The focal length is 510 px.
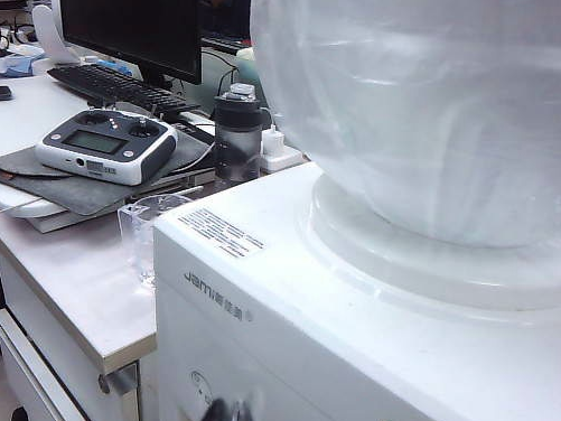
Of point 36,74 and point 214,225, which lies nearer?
point 214,225

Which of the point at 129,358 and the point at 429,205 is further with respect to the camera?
the point at 129,358

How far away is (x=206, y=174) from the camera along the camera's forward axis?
2.766 ft

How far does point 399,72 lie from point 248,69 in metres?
0.941

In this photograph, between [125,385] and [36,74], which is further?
[36,74]

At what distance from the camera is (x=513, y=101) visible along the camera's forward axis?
207 millimetres

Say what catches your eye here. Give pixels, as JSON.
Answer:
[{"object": "clear jug", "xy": [446, 92]}, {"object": "mug", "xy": [150, 231]}]

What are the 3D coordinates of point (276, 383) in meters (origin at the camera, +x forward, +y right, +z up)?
(0.294, -0.003, -0.099)

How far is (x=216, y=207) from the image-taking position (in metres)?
0.371

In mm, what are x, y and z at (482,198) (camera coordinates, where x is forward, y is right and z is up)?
(240, 94, 6)

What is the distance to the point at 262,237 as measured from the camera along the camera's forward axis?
1.107 feet

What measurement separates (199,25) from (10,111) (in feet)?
1.452

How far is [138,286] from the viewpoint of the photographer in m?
0.629

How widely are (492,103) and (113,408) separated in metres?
0.538

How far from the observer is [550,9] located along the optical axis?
0.186 m

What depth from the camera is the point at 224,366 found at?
331mm

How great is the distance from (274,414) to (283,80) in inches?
7.65

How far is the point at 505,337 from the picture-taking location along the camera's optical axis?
26.4cm
